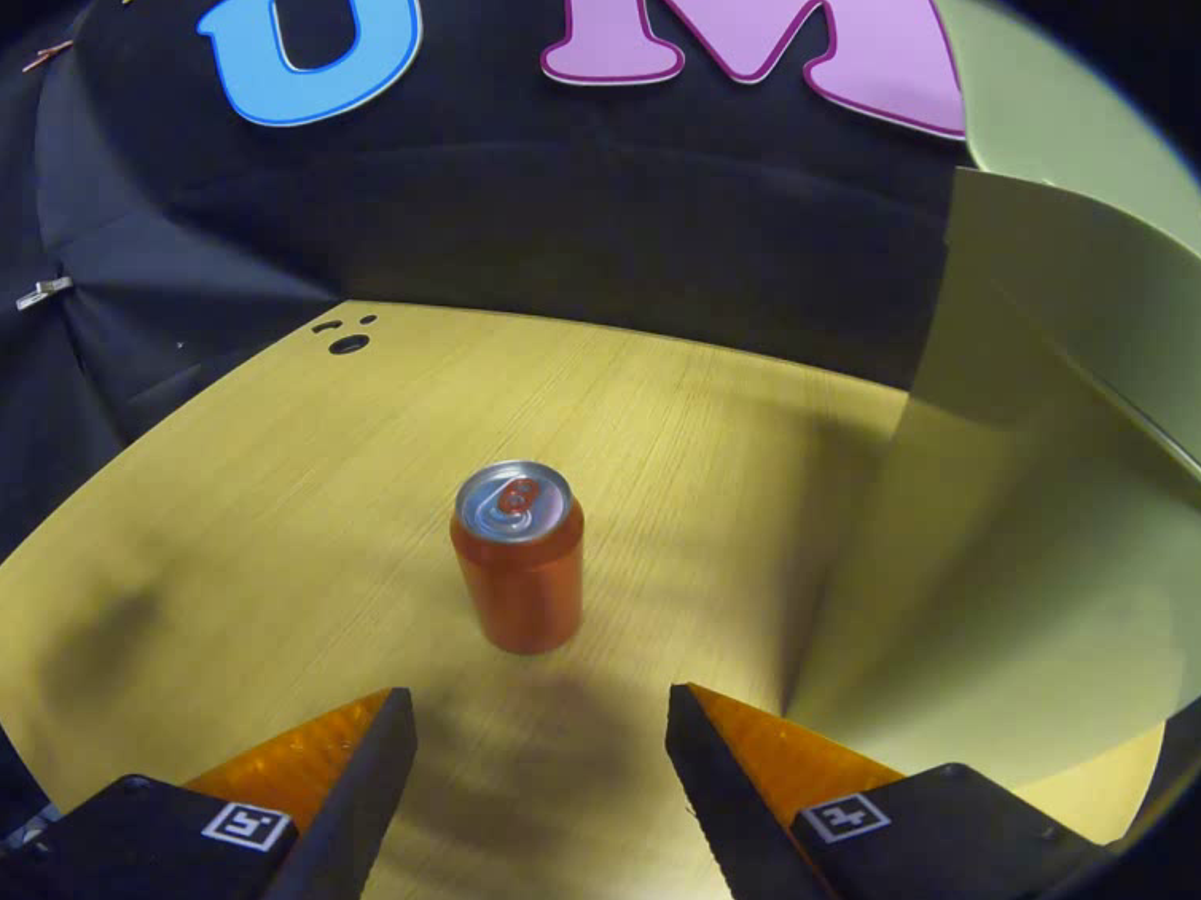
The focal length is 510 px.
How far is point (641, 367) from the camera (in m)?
0.506
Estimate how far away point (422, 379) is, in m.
0.530
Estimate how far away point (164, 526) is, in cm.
40.4
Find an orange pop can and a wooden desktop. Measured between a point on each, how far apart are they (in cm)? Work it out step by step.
Orange pop can: at (516, 558), depth ≈ 21.7 cm
Wooden desktop: at (262, 534), depth ≈ 38.2 cm
Difference across the image ≈ 21.8 cm
Depth difference = 38.2 − 21.7 = 16.5 cm
Straight-line distance = √(difference across the image² + depth difference²) = √(21.8² + 16.5²) = 27.3 cm
